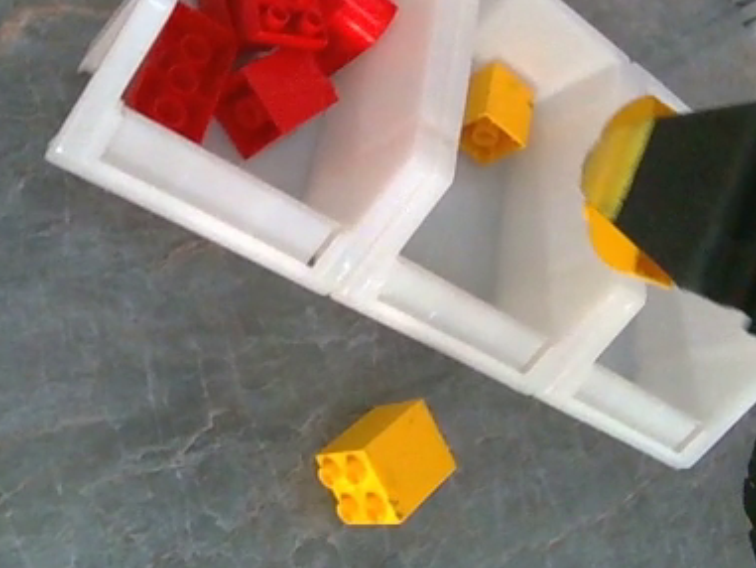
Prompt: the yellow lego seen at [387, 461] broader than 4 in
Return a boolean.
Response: False

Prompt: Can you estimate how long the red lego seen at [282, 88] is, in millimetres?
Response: Looks like 48 mm.

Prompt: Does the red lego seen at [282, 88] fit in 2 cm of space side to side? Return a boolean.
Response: False

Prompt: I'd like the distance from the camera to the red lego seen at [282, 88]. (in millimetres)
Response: Its depth is about 324 mm.

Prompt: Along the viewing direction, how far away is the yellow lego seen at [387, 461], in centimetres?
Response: It's 29.7 cm away.

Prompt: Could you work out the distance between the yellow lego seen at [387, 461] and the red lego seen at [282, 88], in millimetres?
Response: Looks like 154 mm.

